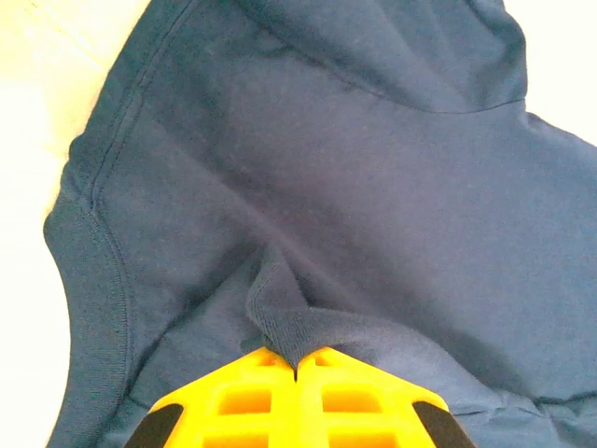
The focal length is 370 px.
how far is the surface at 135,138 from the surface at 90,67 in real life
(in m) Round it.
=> 0.03
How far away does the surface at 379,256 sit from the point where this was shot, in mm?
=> 216
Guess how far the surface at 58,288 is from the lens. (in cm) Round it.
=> 15
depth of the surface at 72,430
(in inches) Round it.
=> 6
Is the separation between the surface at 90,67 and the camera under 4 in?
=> No.
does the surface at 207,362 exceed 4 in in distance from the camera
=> Yes.
